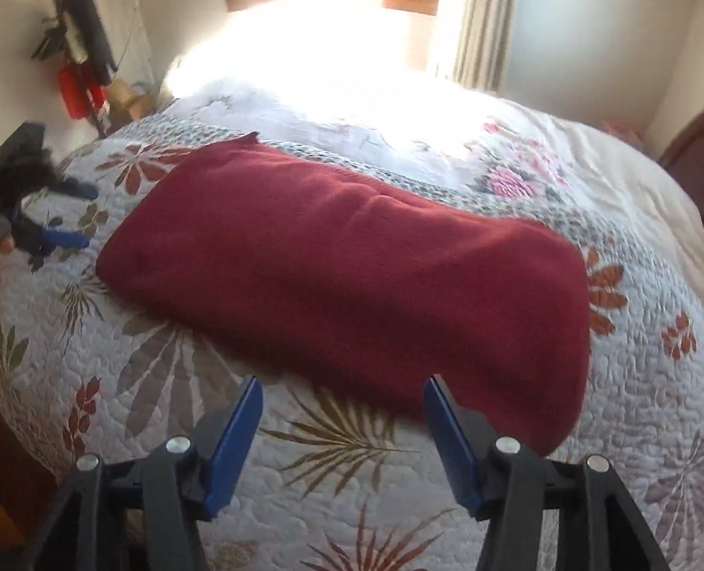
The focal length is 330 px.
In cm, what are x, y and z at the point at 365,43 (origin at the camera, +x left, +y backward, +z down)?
(-8.5, -149.2, -137.8)

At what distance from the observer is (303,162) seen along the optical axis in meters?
0.36

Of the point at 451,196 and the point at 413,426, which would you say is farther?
the point at 451,196

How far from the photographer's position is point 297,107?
3.055 ft

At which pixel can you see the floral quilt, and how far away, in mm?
(357,512), 180 mm

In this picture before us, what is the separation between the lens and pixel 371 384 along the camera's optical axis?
21.5cm

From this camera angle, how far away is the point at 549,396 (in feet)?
0.75

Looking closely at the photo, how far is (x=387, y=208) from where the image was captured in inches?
12.30

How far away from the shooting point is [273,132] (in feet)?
2.74

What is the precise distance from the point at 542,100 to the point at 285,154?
173.3 cm

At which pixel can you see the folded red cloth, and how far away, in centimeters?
[342, 282], 25.2 centimeters

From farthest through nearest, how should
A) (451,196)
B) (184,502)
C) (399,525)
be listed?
(451,196) → (399,525) → (184,502)

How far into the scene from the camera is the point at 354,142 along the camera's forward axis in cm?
76.8

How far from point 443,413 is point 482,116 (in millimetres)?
1053

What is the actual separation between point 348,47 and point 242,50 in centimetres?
77.0

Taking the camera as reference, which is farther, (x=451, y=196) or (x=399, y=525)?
(x=451, y=196)

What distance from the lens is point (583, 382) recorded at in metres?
0.23

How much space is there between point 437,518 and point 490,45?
5.867 ft

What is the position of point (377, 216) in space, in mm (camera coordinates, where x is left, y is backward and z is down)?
(-24, -305, -65)
